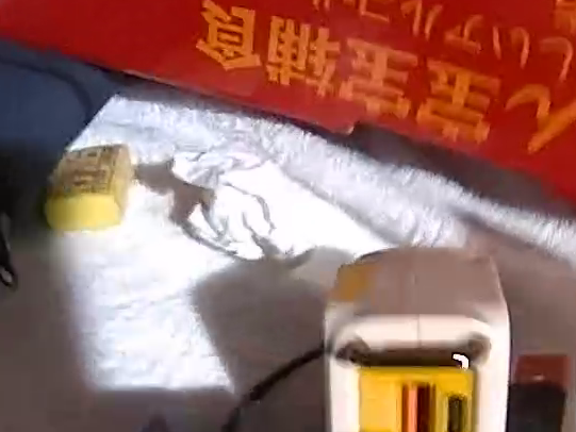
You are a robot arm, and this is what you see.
### how wide is the yellow eraser, more than 1 cm? Reply YES or NO.
YES

### From this vantage point, how far off is the yellow eraser in cm?
22 cm

### Pick the farther one: the red box or the charger.
the red box

